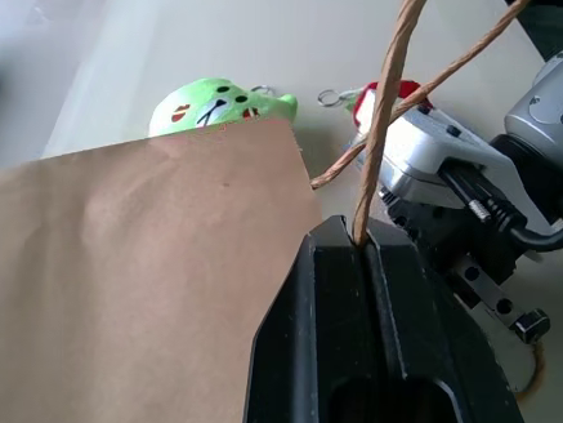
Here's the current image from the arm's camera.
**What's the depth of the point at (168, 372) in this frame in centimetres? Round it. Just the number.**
12

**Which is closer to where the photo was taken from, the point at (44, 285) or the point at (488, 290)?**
point at (44, 285)

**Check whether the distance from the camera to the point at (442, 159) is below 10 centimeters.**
No.

